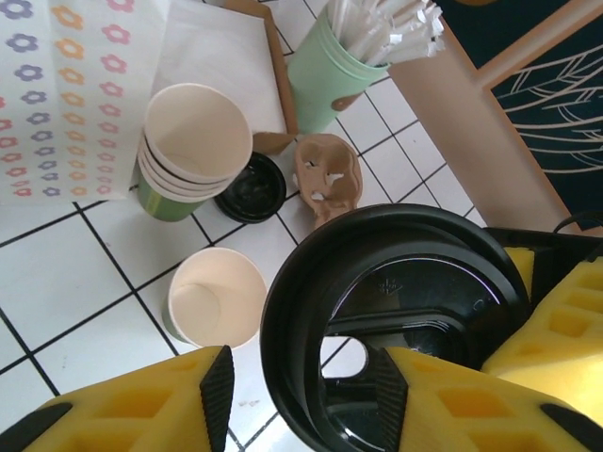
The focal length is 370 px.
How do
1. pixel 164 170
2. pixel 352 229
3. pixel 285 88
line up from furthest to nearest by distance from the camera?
pixel 285 88 > pixel 164 170 > pixel 352 229

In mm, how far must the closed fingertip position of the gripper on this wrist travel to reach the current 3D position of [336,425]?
31

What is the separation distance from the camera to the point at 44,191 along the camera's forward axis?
0.352m

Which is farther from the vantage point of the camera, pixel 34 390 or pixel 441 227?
pixel 34 390

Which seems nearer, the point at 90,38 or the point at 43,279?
the point at 90,38

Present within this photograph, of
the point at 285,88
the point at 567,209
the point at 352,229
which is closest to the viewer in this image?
the point at 352,229

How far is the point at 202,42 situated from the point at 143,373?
0.492m

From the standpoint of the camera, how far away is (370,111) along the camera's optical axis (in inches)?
25.87

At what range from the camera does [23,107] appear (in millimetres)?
242

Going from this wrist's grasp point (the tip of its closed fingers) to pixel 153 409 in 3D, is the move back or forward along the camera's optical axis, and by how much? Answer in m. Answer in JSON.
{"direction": "back", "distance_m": 0.022}

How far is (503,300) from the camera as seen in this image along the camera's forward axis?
11.3 centimetres

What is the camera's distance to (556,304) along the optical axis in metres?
0.109

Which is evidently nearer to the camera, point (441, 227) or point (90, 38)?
point (441, 227)

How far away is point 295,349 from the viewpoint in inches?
4.30

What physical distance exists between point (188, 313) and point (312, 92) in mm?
313

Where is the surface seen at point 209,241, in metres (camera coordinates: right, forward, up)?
(-0.106, 0.440, -0.016)

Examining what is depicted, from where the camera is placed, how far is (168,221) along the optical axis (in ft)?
1.384

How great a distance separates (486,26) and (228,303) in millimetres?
625

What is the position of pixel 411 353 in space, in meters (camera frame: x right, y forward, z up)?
(0.026, 0.085, -0.029)

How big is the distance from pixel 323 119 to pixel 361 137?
112mm

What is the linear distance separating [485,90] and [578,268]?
26.12 inches

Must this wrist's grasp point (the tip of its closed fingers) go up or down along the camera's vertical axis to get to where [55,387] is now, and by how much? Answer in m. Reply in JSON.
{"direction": "down", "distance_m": 0.108}

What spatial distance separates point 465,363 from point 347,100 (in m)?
0.441

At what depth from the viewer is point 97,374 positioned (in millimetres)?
346

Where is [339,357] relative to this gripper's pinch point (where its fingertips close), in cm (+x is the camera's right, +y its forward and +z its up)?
(5.0, 38.3, -13.1)

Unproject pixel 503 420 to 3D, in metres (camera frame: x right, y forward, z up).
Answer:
(0.033, 0.060, -0.031)

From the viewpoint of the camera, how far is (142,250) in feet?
1.310
